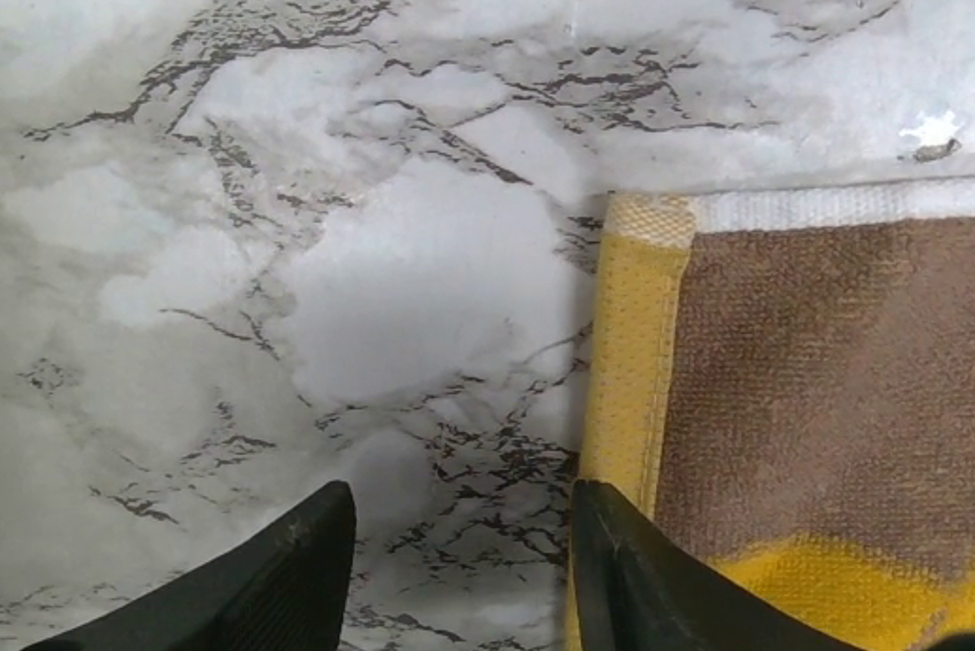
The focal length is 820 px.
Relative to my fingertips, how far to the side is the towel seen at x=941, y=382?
Right 8.9 centimeters.
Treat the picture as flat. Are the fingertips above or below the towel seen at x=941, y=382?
Below.
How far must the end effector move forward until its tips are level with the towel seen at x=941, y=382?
1.6 centimeters.
